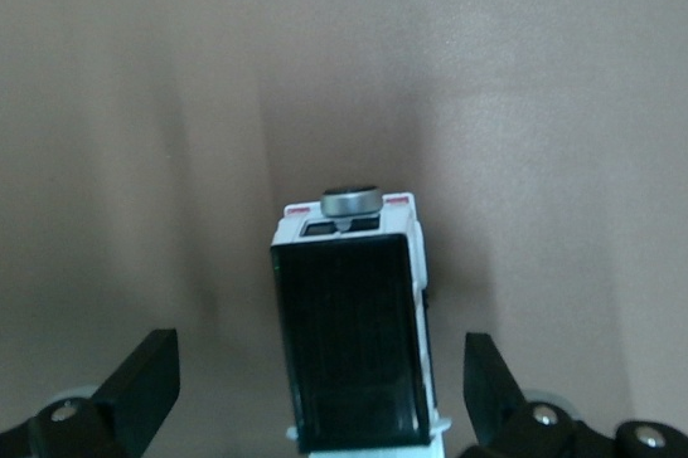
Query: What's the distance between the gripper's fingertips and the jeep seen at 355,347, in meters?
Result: 0.022 m
